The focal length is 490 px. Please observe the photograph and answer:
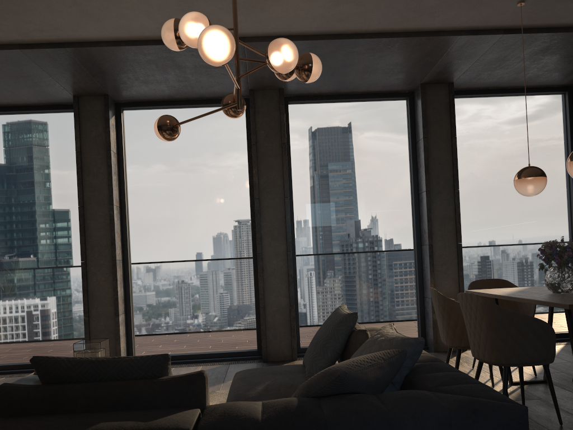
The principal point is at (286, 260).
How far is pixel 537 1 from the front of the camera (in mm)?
3922

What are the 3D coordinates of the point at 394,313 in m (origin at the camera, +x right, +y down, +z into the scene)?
(1.27, 0.63, 5.80)

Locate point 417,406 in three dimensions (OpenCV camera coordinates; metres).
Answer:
(0.44, 0.49, 1.66)

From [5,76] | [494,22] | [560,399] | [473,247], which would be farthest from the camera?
[473,247]

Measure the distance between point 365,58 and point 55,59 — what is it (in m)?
2.85

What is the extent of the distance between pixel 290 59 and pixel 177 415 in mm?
1989

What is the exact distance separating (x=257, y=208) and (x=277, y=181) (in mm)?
372

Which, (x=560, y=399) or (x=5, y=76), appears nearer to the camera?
(x=560, y=399)

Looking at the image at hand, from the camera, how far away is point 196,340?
5.70 m

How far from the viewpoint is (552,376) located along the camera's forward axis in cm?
423

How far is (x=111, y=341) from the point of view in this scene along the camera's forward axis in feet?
17.7

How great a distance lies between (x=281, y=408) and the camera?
5.51 ft

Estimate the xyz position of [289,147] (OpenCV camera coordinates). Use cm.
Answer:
(3, -130, 572)

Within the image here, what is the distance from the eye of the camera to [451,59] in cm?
489

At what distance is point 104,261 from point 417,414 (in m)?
4.50

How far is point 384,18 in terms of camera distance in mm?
4081

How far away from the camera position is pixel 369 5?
386cm

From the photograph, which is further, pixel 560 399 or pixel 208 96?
pixel 208 96

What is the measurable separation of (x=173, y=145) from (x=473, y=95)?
3.56 meters

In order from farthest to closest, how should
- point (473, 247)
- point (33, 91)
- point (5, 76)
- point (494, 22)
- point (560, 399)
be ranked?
1. point (473, 247)
2. point (33, 91)
3. point (5, 76)
4. point (494, 22)
5. point (560, 399)

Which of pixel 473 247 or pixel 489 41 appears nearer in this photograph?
pixel 489 41

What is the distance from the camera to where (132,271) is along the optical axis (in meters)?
5.68

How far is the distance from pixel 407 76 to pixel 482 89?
1.14 metres
